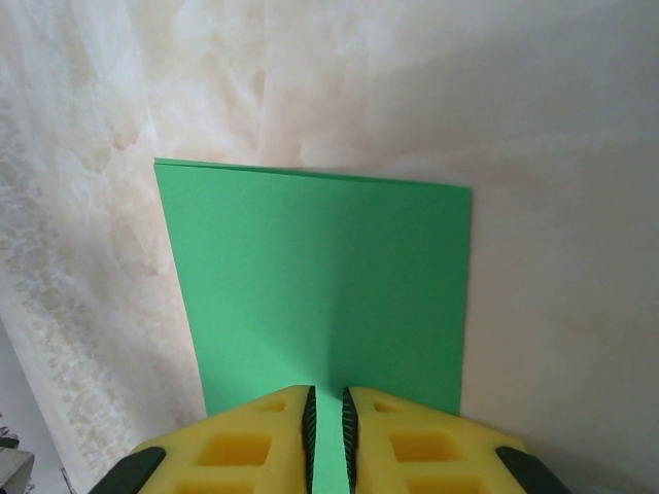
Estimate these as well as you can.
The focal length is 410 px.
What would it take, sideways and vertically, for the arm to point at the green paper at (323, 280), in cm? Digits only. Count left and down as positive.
(0.2, -3.0)
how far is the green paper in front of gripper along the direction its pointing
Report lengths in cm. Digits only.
0.5
